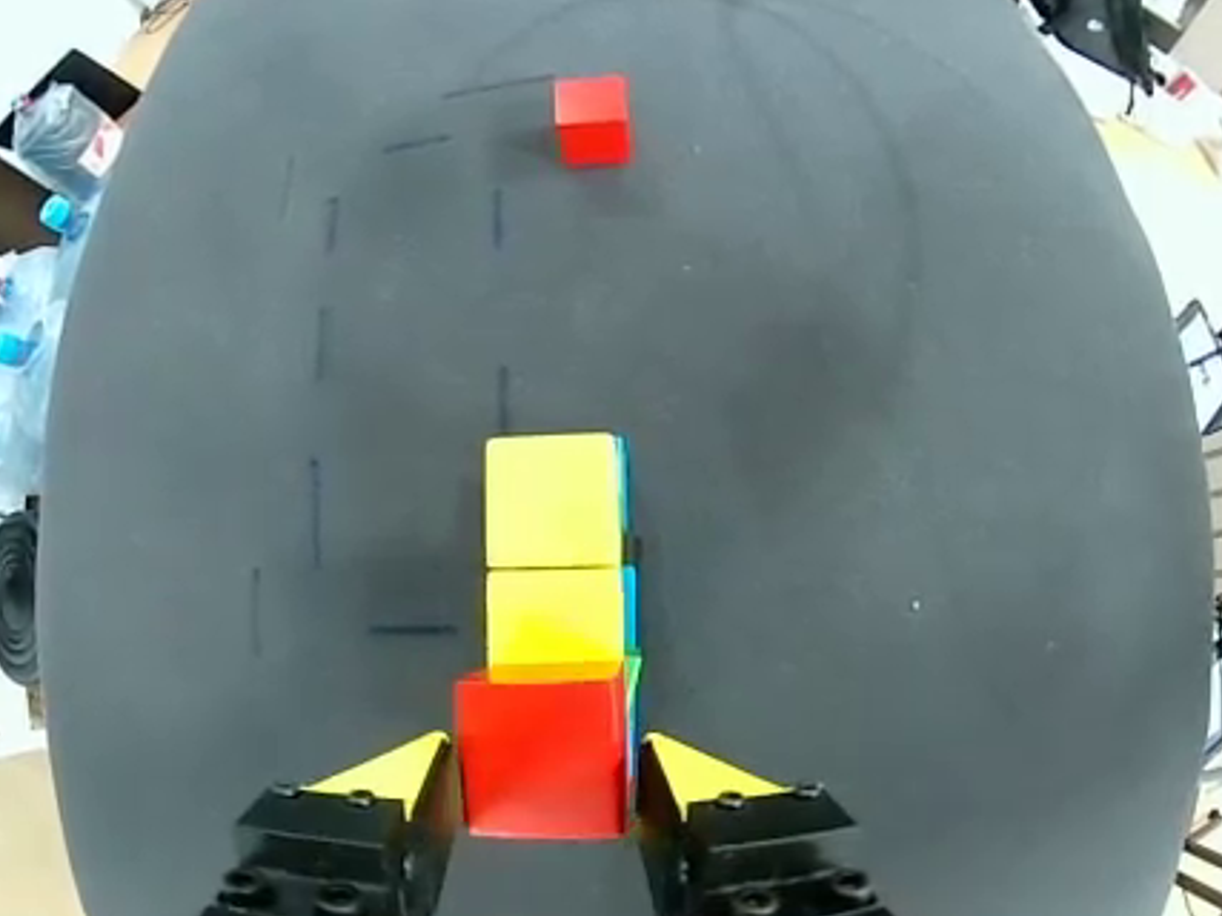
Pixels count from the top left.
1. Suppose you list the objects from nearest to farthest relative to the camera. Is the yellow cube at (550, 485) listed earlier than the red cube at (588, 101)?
yes
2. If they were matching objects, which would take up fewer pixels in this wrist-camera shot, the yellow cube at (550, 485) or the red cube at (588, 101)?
the red cube
